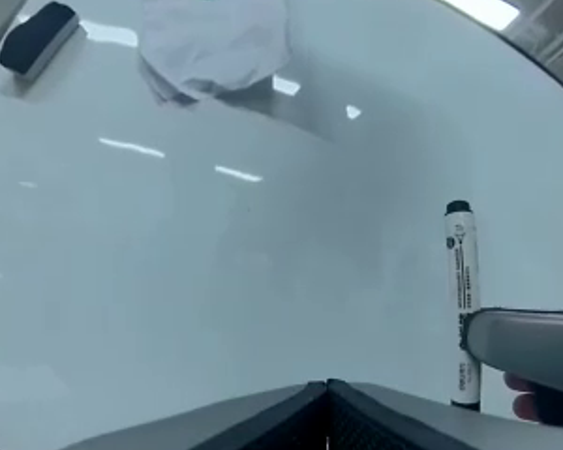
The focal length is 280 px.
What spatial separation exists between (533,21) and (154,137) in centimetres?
264.6

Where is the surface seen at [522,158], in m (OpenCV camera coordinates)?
(0.452, -0.135, 0.423)

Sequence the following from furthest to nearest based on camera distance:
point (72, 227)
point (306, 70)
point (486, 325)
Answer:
point (306, 70)
point (72, 227)
point (486, 325)

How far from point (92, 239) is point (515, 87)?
2.552 feet

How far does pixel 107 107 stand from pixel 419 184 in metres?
0.42

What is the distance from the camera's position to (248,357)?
0.994ft

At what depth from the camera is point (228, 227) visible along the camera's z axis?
1.055ft

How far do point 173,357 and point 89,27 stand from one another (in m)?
0.46

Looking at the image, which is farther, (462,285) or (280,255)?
(280,255)

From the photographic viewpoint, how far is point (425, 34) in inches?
16.60

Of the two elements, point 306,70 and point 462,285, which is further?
point 306,70

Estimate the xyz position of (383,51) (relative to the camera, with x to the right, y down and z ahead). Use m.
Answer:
(0.156, -0.280, 0.397)

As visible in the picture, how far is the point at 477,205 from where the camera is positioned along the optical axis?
1.263ft

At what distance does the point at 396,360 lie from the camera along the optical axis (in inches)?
12.92

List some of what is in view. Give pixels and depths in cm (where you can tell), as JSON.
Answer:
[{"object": "marker", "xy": [462, 295], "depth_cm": 12.5}, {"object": "white cloth", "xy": [209, 23], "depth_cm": 35.0}, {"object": "eraser", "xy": [42, 40]}]

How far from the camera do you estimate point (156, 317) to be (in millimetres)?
295

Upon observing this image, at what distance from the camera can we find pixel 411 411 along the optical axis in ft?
0.23

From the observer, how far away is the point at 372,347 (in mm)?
326
